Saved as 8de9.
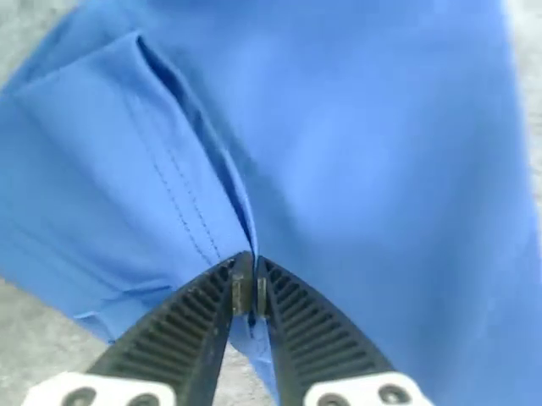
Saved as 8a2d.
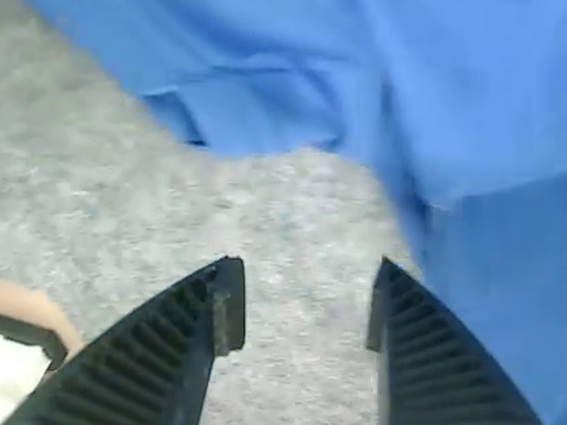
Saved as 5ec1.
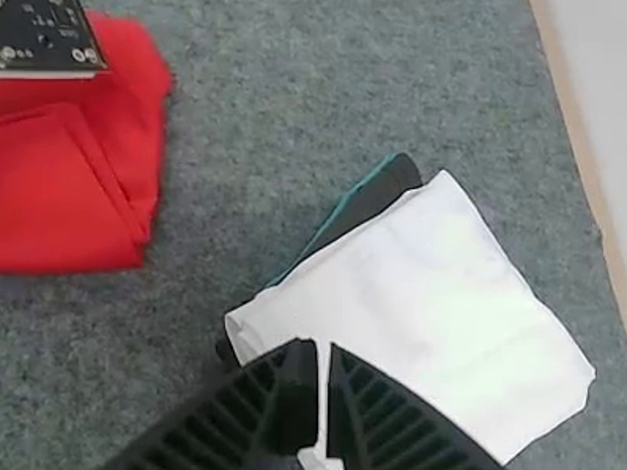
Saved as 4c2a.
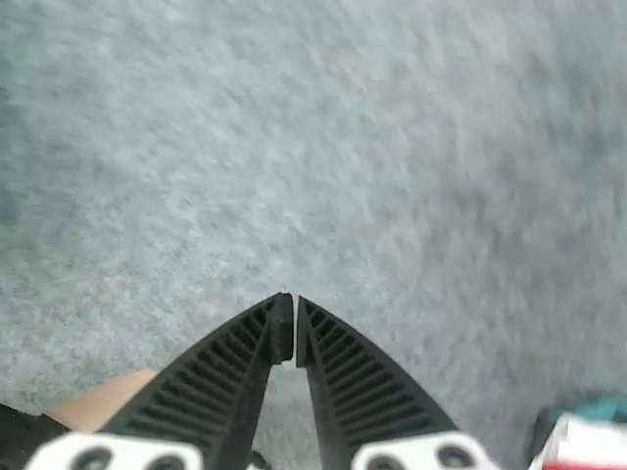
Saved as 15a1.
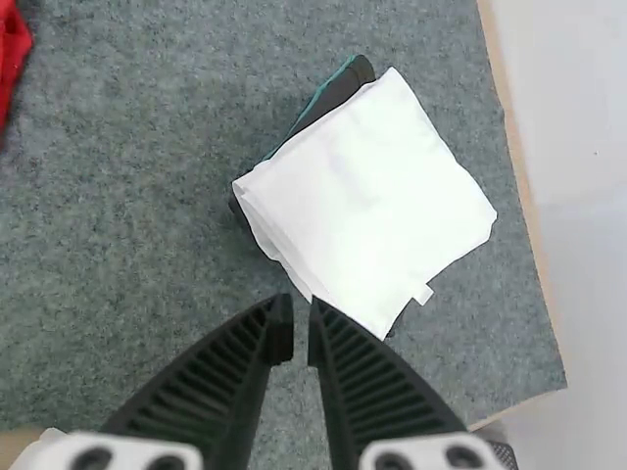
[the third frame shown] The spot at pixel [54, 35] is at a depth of 225mm.
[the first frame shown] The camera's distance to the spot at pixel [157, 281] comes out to 154mm.
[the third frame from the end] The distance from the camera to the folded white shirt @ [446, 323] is 363mm.
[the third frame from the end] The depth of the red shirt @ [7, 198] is 326mm.
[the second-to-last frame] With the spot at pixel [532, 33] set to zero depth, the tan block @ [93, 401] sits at 36mm.
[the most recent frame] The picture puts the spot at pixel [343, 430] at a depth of 83mm.
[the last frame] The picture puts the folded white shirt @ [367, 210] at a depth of 309mm.
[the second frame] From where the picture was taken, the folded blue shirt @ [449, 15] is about 143mm away.
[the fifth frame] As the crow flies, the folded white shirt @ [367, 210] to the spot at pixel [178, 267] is 132mm.
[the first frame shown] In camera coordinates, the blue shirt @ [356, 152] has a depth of 148mm.
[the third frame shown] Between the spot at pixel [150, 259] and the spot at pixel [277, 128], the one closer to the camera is the spot at pixel [150, 259].
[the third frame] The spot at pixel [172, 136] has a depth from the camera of 394mm.
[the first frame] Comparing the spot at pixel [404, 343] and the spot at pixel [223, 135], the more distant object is the spot at pixel [404, 343].
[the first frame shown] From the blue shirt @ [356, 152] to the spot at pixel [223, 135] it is 51mm.
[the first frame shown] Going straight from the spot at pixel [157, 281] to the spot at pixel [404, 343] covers 111mm.
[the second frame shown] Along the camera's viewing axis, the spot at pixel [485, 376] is 97mm out.
